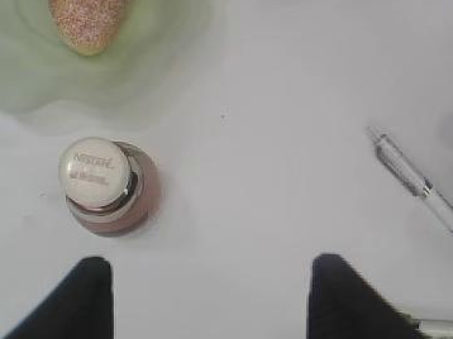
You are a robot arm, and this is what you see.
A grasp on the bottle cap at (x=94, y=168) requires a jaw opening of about 3.2 centimeters.
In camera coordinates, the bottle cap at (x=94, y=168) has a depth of 28.7 centimeters.
